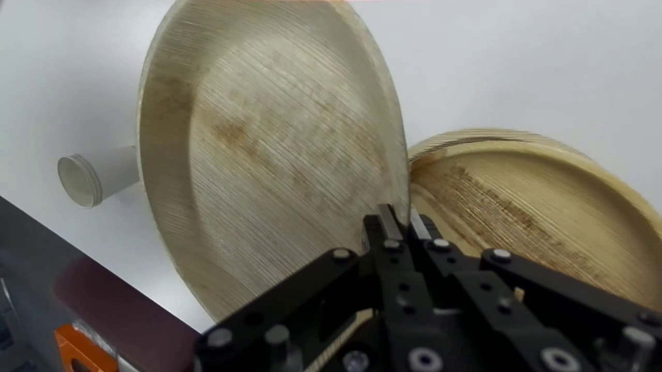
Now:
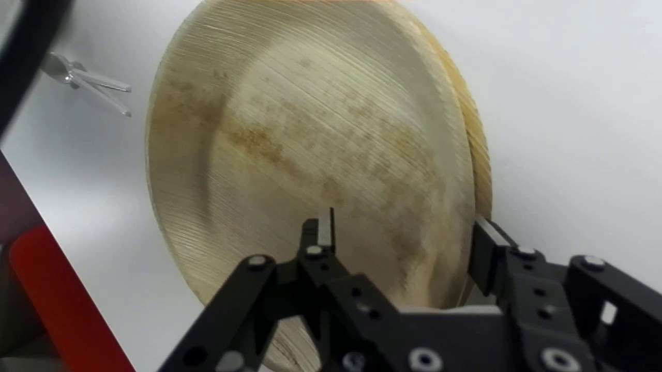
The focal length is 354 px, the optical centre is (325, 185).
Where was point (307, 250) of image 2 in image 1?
on the gripper
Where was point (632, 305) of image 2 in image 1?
on the gripper
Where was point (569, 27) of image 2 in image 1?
out of view
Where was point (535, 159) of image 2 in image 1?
out of view
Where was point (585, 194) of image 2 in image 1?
out of view
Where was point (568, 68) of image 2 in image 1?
out of view
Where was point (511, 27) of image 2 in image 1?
out of view
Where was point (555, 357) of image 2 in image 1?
on the gripper
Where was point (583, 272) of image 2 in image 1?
on the gripper
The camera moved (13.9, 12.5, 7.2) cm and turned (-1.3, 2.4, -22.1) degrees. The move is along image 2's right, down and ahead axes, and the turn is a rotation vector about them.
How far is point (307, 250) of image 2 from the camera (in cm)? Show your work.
In image 1: it moves with the camera, so can't triangulate
Depth ≈ 12.4 cm
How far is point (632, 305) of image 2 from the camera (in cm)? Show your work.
In image 1: it moves with the camera, so can't triangulate
Depth ≈ 9.5 cm
